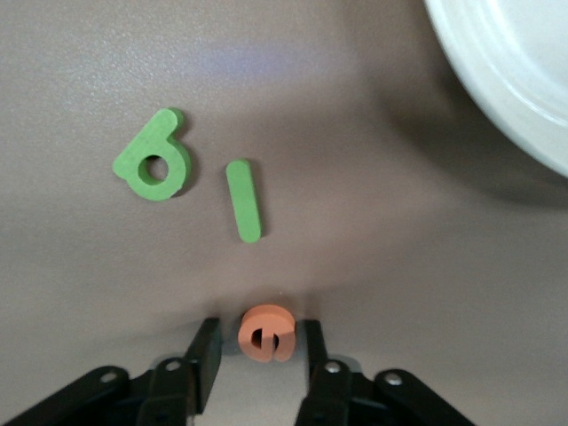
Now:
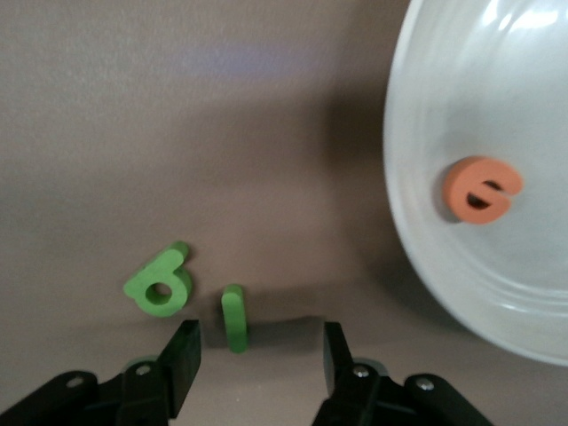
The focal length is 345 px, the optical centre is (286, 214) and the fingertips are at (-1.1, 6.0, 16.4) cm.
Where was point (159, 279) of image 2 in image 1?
[152, 150]
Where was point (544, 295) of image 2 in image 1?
out of view
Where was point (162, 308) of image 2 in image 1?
[159, 189]
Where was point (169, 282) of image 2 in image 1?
[164, 153]
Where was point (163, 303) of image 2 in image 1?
[159, 183]
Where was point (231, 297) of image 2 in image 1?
[236, 167]
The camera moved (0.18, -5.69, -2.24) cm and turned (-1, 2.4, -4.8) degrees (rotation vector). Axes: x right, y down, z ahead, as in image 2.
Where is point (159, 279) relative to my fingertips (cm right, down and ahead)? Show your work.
Same point in image 1: (152, 150)
Lens distortion: small
With the camera's turn undone = (152, 150) rotated by (1, -2.4, 4.8) degrees = (141, 131)
Parallax in y = 131 - 279 = -148 px
Pixels from centre = 131 - 214 = -83 px
Depth = (focal length · move down - pixels from centre · move ahead) / parallax = (345 · (-5.69) - (-83) · (-2.24)) / (-148) = (-1963.05 - 185.92) / (-148) = -2148.97 / (-148) = 14.5 cm
Right of the camera = (x - centre x) · depth / focal length = (159 - 286) · 14.5 / 345 = -5.3 cm
Down from the camera = (y - centre y) · depth / focal length = (279 - 214) · 14.5 / 345 = 2.7 cm
From the fingertips = (right, down, depth) - fingertips = (-5.3, 2.7, 14.5) - (-1.1, 6.0, 16.4) = (-4.2, -3.3, -1.9) cm
Between the fingers? no
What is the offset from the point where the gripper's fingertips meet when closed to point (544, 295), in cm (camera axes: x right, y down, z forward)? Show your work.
Same point in image 1: out of view, so can't triangulate
Depth by eye ≈ 14.8 cm
Right of the camera ≈ 11.2 cm
Down from the camera ≈ 3.6 cm
From the fingertips = (right, down, depth) - fingertips = (11.2, 3.6, 14.8) - (-1.1, 6.0, 16.4) = (12.3, -2.4, -1.6) cm
Between the fingers? no
